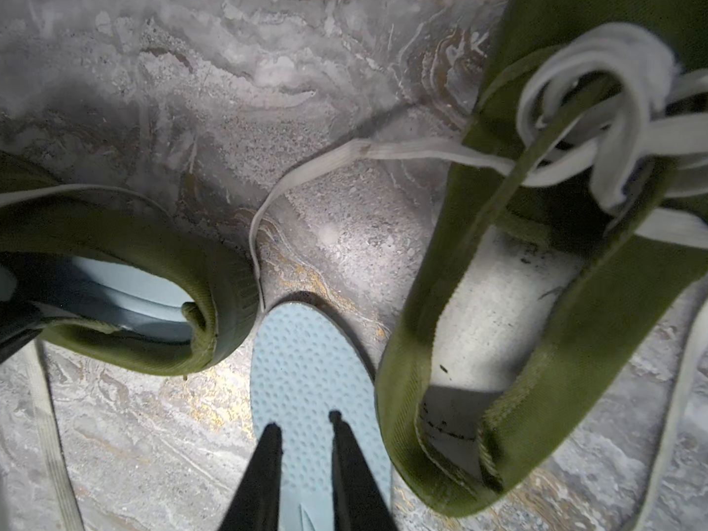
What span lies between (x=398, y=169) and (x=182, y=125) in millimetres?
134

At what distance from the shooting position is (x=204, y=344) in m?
0.146

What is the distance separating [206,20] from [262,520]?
228 millimetres

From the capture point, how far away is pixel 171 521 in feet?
0.743

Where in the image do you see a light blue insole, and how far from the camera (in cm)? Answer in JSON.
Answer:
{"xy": [137, 292], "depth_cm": 17.8}

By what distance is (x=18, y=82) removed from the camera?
19.9cm

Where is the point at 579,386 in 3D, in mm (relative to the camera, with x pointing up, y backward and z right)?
(-43, -142, 85)

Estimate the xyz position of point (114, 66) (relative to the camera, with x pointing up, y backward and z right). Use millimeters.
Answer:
(120, -190, -154)

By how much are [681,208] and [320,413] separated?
178 millimetres

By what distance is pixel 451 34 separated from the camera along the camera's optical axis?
0.566 feet

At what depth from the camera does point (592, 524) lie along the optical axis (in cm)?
19.6

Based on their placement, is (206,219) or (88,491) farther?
(88,491)

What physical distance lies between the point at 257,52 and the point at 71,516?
13.66 inches

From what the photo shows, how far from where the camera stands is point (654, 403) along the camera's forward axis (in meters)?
0.185

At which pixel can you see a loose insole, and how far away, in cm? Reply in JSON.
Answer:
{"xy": [306, 365], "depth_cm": 19.7}

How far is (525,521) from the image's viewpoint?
0.199m

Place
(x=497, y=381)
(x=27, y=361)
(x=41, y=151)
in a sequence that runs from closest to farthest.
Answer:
(x=497, y=381) → (x=41, y=151) → (x=27, y=361)

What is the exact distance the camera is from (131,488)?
22.7 centimetres

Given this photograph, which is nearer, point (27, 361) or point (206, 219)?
point (206, 219)
